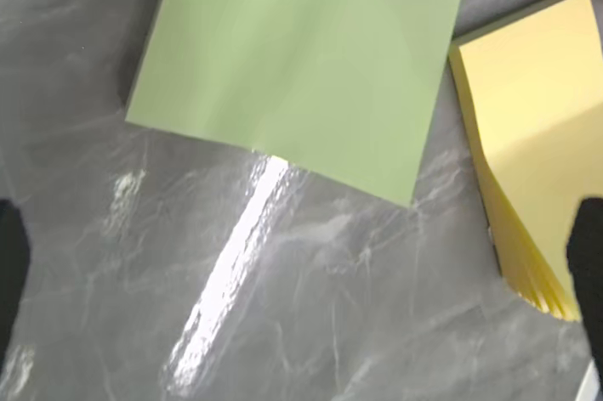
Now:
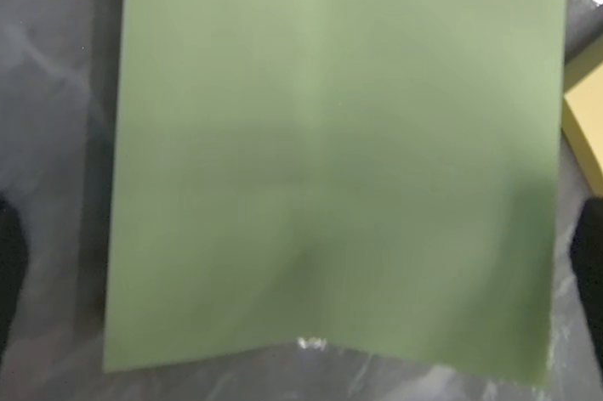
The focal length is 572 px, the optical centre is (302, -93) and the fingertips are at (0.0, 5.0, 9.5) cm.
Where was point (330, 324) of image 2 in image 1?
[274, 141]
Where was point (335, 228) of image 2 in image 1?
[285, 76]
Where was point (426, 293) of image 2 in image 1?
[341, 136]
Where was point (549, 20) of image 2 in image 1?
out of view
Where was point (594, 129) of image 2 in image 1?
[473, 76]
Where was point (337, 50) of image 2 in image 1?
out of view
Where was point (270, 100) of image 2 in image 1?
out of view
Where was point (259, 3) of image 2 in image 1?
out of view
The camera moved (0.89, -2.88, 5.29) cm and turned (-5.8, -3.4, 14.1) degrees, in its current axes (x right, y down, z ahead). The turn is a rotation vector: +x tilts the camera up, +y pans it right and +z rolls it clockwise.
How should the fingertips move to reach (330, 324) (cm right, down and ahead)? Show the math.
In image 1: (274, 141)
Lens distortion: small
With the camera's turn undone = (274, 141) rotated by (5.8, 3.4, -14.1) degrees = (357, 72)
Disparity in y = 72 - 324 = -252 px
Pixels from centre = 72 - (-93) = 165 px
Depth = (focal length * move down - pixels from centre * move ahead) / disparity = (572 * (-2.88) - 165 * 5.29) / (-252) = (-1647.36 - 872.85) / (-252) = -2520.21 / (-252) = 10.0 cm
Right of the camera ~ 0.5 cm
Down from the camera ~ 6.8 cm
Offset = (right, down, depth) - fingertips = (0.5, 6.8, 10.0) - (0.0, 5.0, 9.5) = (0.5, 1.8, 0.5) cm
Between the fingers? no
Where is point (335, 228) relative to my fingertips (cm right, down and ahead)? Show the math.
In image 1: (285, 76)
Lens distortion: small
With the camera's turn undone = (285, 76) rotated by (5.8, 3.4, -14.1) degrees = (352, 10)
Disparity in y = 10 - 228 = -218 px
Pixels from centre = 10 - (-93) = 103 px
Depth = (focal length * move down - pixels from centre * move ahead) / disparity = (572 * (-2.88) - 103 * 5.29) / (-218) = (-1647.36 - 544.87) / (-218) = -2192.23 / (-218) = 10.1 cm
Right of the camera ~ 0.6 cm
Down from the camera ~ 5.3 cm
Offset = (right, down, depth) - fingertips = (0.6, 5.3, 10.1) - (0.0, 5.0, 9.5) = (0.6, 0.3, 0.6) cm
Between the fingers? yes
